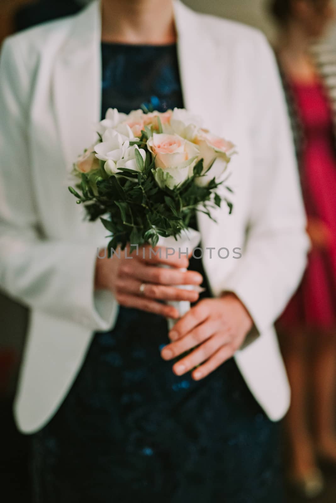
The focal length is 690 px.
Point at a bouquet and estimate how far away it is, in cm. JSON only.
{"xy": [152, 178], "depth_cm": 88.6}
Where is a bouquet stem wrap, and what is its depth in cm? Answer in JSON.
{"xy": [180, 249], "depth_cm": 99.1}
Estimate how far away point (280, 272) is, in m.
1.14
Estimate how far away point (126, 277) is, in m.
1.00
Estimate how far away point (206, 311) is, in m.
1.02
